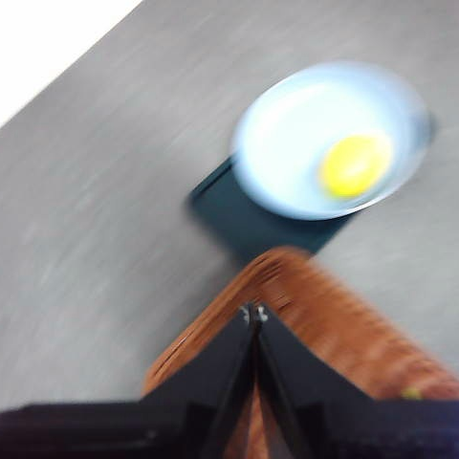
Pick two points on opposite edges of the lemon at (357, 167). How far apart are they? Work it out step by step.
Real size ≈ 6.0 cm
Endpoints: (334, 144), (374, 184)
Size in the image = √((374 - 334)² + (184 - 144)²) = 57 px
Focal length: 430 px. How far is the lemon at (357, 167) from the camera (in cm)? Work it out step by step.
Distance = focal length · real size / size in the image = 430 · 6.0 / 57 = 45.3 cm
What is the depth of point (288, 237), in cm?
48.1
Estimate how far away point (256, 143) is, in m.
0.535
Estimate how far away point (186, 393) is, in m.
0.081
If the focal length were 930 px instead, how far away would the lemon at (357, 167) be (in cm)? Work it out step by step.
Distance = focal length · real size / size in the image = 930 · 6.0 / 57 = 97.9 cm
